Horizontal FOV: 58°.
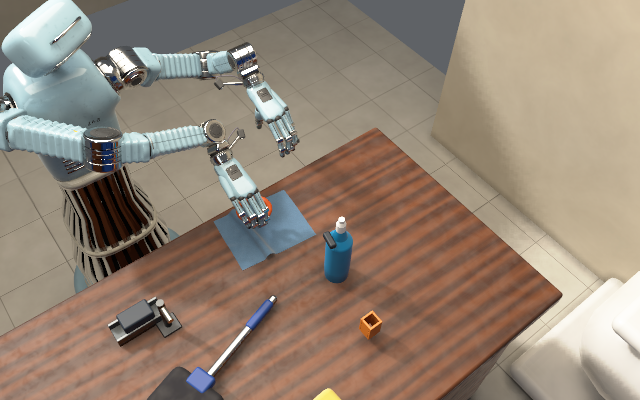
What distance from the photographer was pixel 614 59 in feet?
6.80

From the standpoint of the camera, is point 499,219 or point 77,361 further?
point 499,219

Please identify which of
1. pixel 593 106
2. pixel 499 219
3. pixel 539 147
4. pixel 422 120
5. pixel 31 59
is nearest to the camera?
pixel 31 59

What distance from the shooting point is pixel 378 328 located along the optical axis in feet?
4.93

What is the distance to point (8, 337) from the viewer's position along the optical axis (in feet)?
5.00

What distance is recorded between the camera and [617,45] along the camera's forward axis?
6.682ft

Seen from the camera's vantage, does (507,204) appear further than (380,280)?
Yes

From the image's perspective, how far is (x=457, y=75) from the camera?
2765 mm

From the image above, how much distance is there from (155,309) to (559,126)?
5.806ft

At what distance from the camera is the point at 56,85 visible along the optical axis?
147.8 centimetres

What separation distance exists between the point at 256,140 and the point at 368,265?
1.57 m

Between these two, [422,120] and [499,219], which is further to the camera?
[422,120]

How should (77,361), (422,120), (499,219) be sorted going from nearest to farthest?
(77,361), (499,219), (422,120)

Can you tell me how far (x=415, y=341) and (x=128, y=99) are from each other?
2.36 m

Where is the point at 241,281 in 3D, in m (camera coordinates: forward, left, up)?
(1.645, 0.221, -0.230)

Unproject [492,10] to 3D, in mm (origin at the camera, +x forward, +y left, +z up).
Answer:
(2409, -712, 782)

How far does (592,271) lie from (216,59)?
1.95 metres

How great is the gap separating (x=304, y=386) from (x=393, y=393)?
224 millimetres

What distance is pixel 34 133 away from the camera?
4.599 feet

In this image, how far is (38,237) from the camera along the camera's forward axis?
2692 mm

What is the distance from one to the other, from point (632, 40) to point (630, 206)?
0.68 m

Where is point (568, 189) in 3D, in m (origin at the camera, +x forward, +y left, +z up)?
(2.543, -1.083, 0.046)

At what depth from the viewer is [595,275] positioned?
2.66 metres
